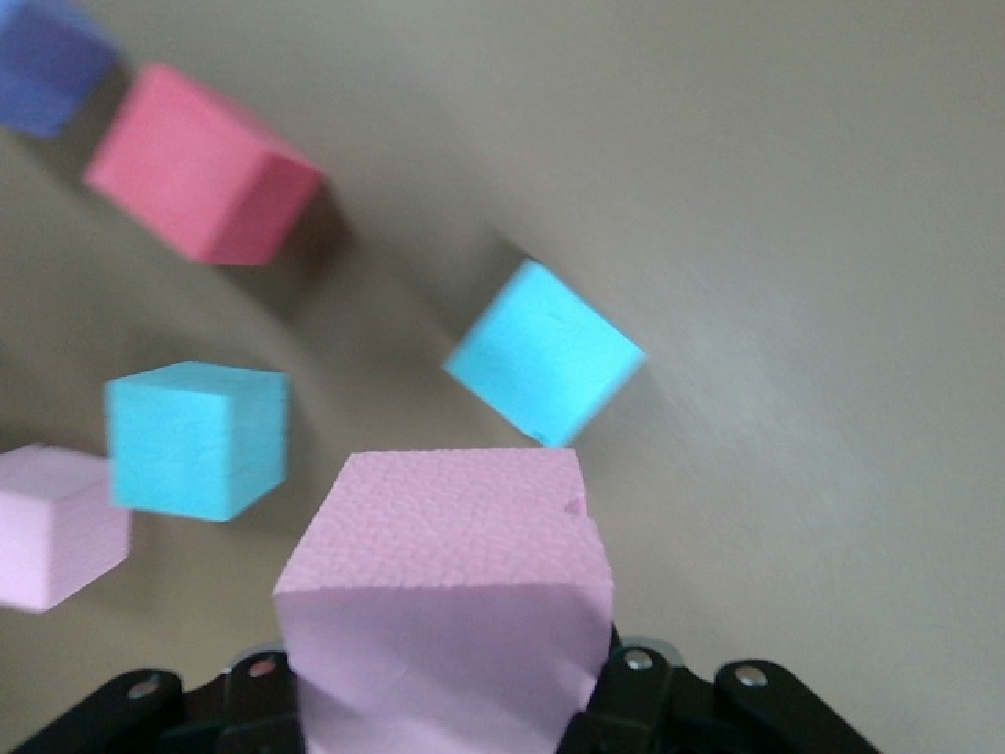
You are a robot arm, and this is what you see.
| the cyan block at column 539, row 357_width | 6 centimeters |
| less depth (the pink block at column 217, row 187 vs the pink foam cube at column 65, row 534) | The pink block |
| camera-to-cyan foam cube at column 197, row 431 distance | 28 centimeters |
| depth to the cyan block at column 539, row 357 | 25 centimeters |
